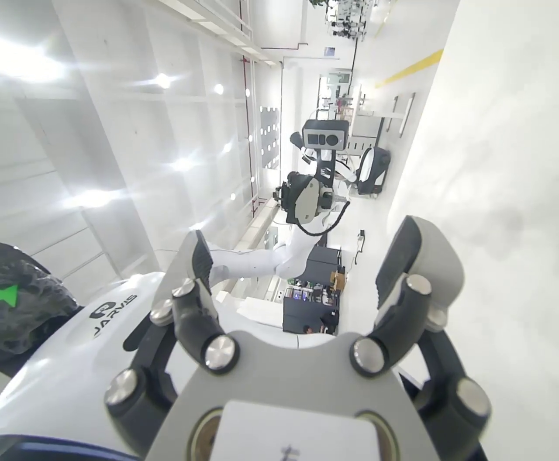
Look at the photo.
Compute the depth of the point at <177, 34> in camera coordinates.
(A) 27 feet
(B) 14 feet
(B)
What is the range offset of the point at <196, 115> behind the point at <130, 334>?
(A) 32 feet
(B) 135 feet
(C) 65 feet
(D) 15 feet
(D)
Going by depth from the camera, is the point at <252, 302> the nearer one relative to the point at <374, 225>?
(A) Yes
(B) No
(B)
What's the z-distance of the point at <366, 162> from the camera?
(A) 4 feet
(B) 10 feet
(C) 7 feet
(B)
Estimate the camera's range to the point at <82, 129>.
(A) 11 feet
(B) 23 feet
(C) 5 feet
(A)
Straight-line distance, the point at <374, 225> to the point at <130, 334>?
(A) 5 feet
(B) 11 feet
(B)
